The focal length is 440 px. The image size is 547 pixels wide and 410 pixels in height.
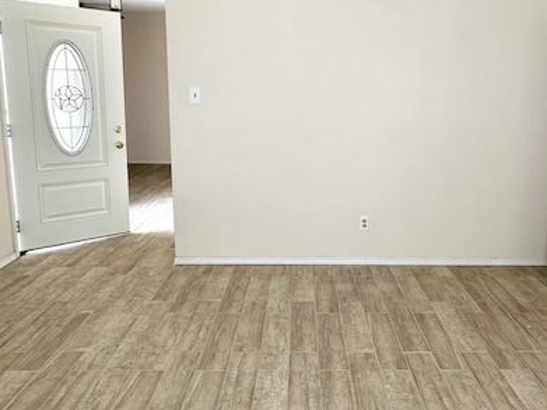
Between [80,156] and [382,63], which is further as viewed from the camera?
[80,156]

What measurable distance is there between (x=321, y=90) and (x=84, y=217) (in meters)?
2.54

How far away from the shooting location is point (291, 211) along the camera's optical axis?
3626 millimetres

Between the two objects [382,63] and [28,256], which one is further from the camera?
[28,256]

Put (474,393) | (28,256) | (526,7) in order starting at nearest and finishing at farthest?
(474,393), (526,7), (28,256)

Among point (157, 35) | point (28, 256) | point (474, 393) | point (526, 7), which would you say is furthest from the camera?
point (157, 35)

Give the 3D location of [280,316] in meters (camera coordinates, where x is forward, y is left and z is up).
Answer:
(2.90, -0.06, -0.71)

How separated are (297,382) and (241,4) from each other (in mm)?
2626

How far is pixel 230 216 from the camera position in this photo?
12.1 feet

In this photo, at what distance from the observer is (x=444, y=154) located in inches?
133

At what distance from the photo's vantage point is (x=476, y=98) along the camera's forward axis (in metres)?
3.26

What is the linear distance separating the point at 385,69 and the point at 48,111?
287 cm

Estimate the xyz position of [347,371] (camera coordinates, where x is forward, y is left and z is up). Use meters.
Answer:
(2.32, -0.40, -0.86)

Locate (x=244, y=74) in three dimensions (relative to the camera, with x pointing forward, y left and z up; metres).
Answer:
(3.37, 0.22, 1.02)

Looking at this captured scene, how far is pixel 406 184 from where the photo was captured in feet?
11.4

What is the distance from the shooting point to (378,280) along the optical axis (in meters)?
3.39

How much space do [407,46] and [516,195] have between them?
152 cm

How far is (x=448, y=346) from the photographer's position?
251 centimetres

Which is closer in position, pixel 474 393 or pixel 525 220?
pixel 474 393

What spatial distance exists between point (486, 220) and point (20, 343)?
3.36 meters

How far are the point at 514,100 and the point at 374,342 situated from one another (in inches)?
86.6

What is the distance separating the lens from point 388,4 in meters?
3.15

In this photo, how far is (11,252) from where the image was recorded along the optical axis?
155 inches
